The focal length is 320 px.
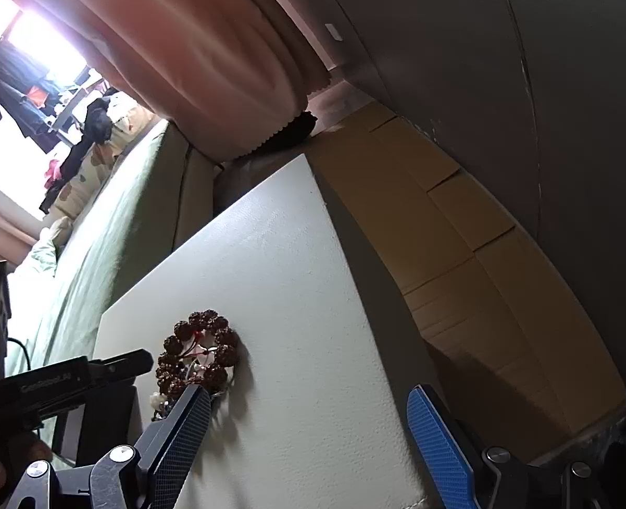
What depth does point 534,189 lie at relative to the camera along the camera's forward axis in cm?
49.5

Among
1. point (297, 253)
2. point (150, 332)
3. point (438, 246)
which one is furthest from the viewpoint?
point (438, 246)

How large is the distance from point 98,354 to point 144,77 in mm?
1288

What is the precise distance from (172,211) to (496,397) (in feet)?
3.27

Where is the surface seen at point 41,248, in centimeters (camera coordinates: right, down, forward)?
(-148.7, -10.6, 131.0)

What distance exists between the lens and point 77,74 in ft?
5.94

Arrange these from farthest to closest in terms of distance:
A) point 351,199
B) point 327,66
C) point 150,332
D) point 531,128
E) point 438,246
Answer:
point 327,66 → point 351,199 → point 438,246 → point 531,128 → point 150,332

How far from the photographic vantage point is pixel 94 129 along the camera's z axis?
4.581 feet

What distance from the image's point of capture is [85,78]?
6.062 feet

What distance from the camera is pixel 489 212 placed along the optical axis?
0.69 metres

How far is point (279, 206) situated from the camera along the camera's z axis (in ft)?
1.09

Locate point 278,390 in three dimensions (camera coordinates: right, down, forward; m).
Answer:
(-0.023, 0.092, 0.204)

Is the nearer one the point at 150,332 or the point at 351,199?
the point at 150,332

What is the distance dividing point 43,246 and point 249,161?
1252mm

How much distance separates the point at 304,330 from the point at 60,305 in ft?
3.19

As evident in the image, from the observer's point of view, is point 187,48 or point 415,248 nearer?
point 415,248

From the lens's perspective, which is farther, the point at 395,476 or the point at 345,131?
the point at 345,131

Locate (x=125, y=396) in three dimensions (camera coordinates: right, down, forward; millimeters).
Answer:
(-212, 152, 290)

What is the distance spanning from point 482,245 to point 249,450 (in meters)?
0.65

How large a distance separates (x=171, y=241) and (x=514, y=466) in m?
0.92

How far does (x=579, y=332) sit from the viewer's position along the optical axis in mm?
437

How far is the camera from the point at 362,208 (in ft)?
3.04

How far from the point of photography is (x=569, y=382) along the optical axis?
39.9 centimetres
